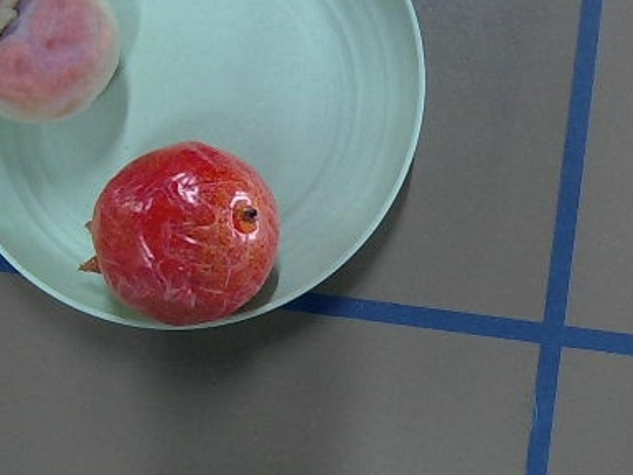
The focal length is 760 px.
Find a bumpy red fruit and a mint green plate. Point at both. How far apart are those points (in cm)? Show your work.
Bumpy red fruit: at (187, 231), depth ≈ 30.6 cm
Mint green plate: at (279, 32), depth ≈ 38.4 cm
Difference in the image plane ≈ 10.8 cm
Depth difference = 38.4 - 30.6 = 7.8 cm
Distance = sqrt(difference in the image plane^2 + depth difference^2) = sqrt(10.8^2 + 7.8^2) = 13.3 cm
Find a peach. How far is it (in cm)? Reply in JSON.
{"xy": [22, 25], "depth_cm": 31.9}
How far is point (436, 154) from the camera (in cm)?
38.1
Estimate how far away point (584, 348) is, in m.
0.37
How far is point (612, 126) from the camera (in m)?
0.38
